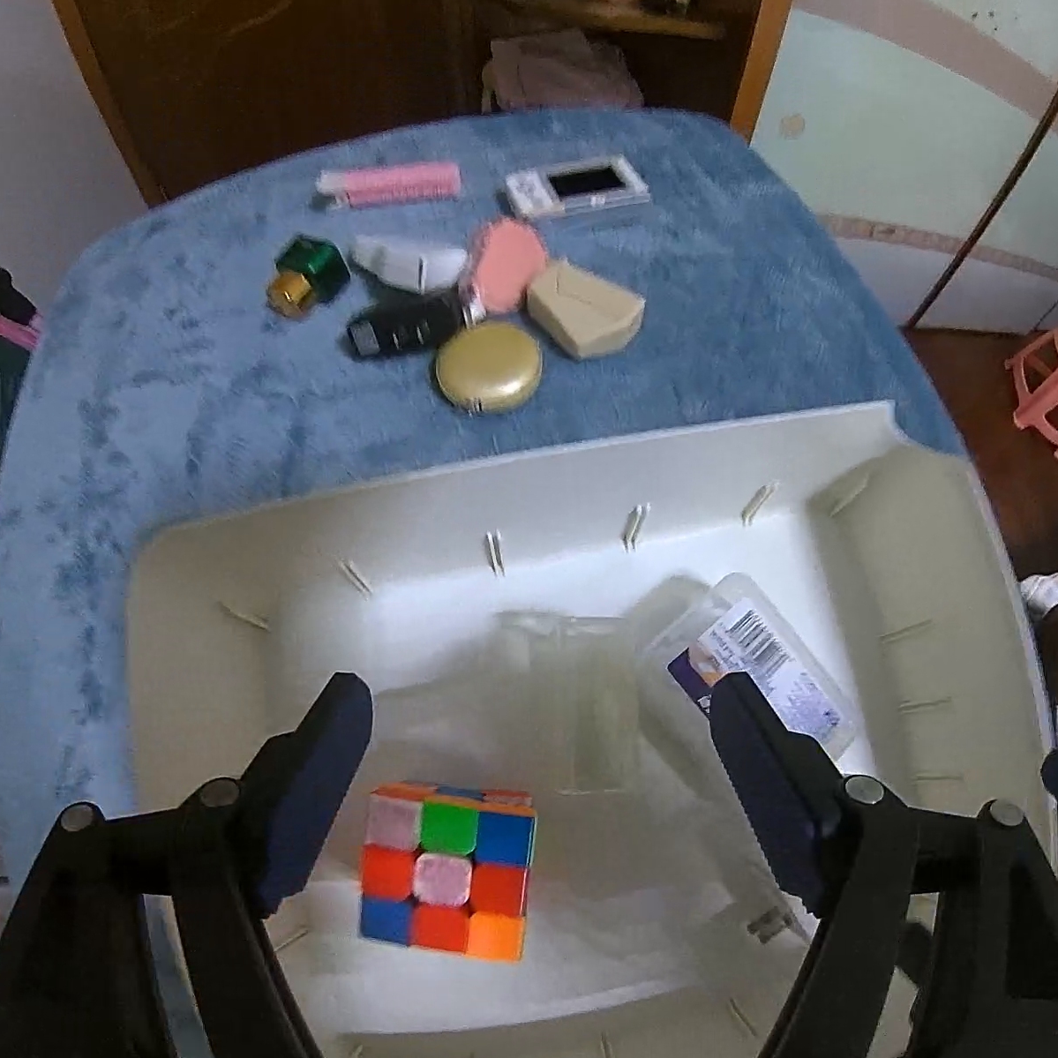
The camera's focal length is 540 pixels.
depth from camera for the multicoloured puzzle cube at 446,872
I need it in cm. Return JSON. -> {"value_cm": 14.4}
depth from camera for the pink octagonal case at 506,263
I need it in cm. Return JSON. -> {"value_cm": 26.7}
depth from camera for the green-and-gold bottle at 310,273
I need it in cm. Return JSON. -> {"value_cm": 26.2}
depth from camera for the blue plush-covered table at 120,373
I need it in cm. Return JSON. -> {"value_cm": 27.4}
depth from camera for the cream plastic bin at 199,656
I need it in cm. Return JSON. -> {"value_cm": 17.2}
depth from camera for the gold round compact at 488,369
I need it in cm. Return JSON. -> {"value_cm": 25.3}
